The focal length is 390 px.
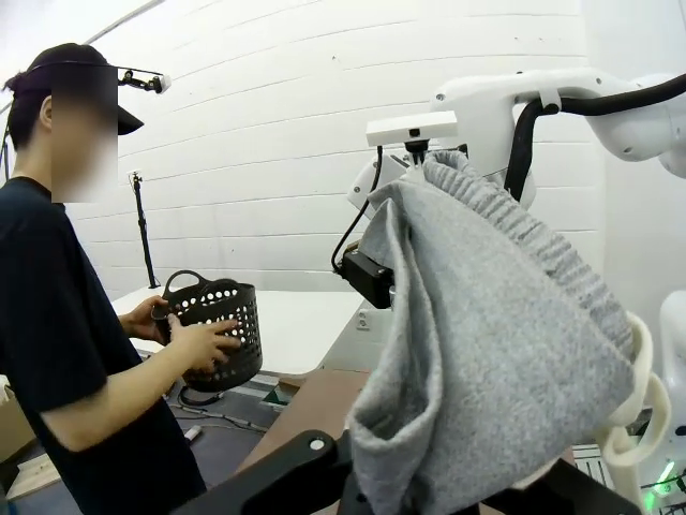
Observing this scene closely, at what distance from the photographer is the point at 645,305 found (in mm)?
1403

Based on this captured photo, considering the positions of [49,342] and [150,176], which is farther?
[150,176]

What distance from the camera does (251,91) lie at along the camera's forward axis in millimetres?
1752

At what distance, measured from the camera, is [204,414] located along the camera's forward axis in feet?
6.461

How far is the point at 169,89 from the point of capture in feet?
6.073

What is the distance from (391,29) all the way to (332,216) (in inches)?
36.16

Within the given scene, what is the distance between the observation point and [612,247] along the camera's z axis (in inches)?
55.52

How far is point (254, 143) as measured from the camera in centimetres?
180.5

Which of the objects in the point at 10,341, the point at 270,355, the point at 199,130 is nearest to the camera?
the point at 10,341

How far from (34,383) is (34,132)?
391 mm

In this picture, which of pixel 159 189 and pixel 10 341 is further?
pixel 159 189

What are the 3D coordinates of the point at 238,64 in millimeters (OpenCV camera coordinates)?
(-523, -997, 1730)

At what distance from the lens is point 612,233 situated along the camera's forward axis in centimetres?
139.7

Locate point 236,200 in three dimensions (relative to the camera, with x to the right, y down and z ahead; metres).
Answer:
(-0.536, -0.319, 1.893)

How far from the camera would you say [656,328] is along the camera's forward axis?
1.404 meters

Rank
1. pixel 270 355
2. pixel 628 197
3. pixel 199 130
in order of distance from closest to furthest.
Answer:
pixel 270 355 < pixel 628 197 < pixel 199 130

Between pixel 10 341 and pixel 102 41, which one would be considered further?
pixel 102 41

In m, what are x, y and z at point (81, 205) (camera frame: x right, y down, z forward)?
(-1.836, -0.407, 2.285)

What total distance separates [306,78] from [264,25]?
1.253 ft

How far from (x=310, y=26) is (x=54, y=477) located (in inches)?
102.96

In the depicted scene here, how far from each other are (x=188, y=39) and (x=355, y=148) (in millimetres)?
1136

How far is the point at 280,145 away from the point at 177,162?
0.628m

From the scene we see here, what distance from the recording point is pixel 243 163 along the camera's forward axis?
1.840 meters
